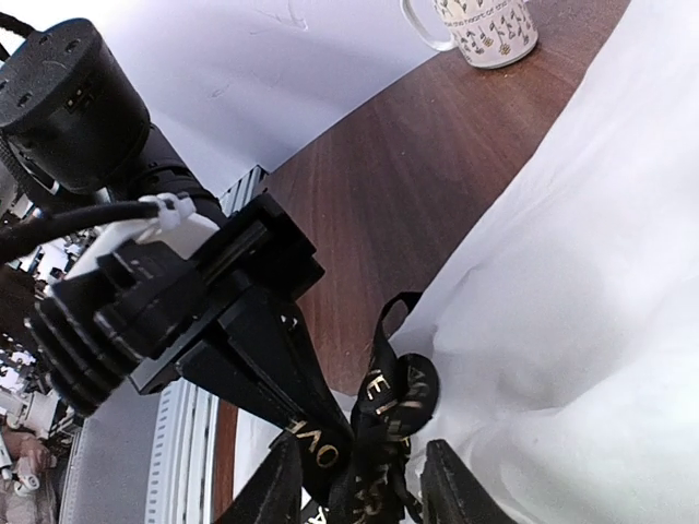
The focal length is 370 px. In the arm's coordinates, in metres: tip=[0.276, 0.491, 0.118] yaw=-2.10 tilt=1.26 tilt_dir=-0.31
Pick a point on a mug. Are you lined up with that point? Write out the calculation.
Mug: at (486, 26)
Spot straight below the gripper: (360, 458)
Offset right in the image ≈ 0.134 m
Offset up in the image ≈ 0.330 m
Image right, in the arm's axes = (cos(yaw), sin(yaw)) = (cos(-2.10), sin(-2.10)) = (-0.505, -0.863)
Image up, in the arm's axes = (-sin(yaw), cos(yaw)) = (0.863, -0.505)
Move = offset right × image right + offset up × image up = 0.134 × (-0.505, -0.863) + 0.330 × (0.863, -0.505) = (0.217, -0.282) m
Goal = tip + move = (0.276, 0.491) + (0.217, -0.282) = (0.493, 0.209) m
Length of the move = √(0.217² + (-0.282)²) = 0.356 m
Lined up (within 0.02 m)? 0.356 ≥ 0.02, so no
